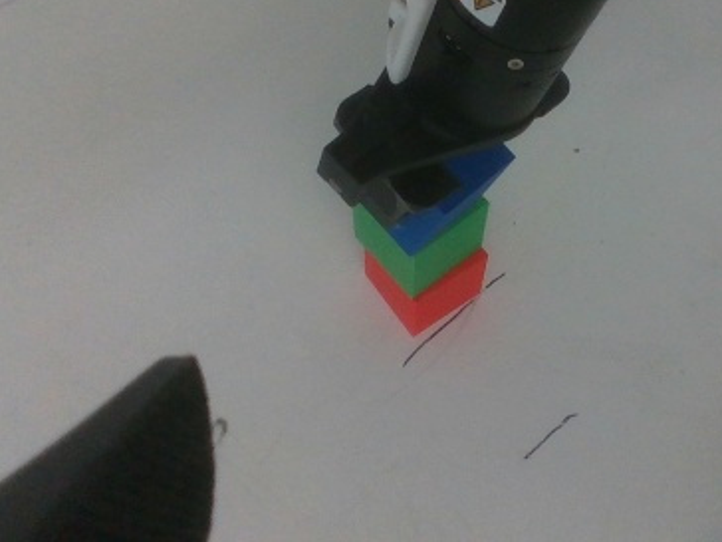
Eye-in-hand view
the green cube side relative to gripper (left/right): Left.
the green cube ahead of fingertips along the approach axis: 29.0 centimetres.
